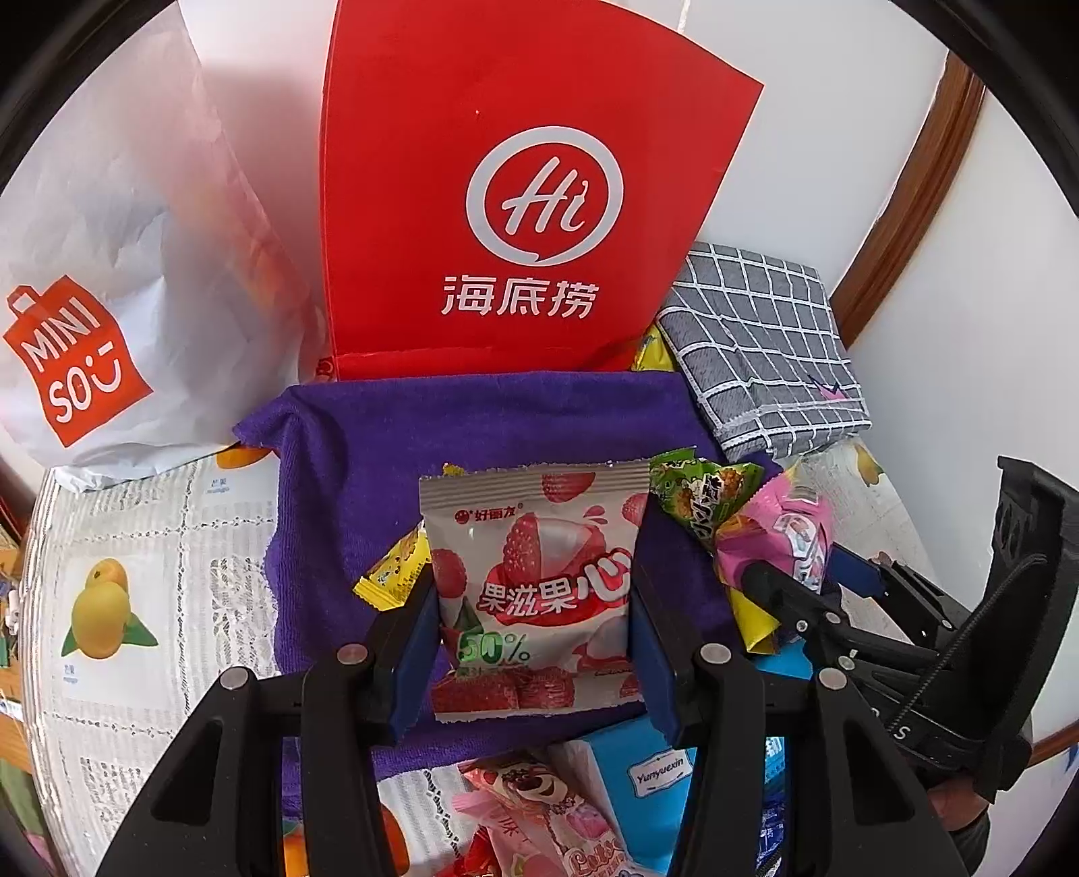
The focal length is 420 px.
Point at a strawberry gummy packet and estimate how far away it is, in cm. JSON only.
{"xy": [535, 594], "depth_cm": 9.7}
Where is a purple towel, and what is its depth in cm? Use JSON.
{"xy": [324, 486], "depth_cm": 21.4}
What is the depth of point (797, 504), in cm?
16.1
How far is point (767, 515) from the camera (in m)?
0.16
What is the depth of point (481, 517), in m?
0.10
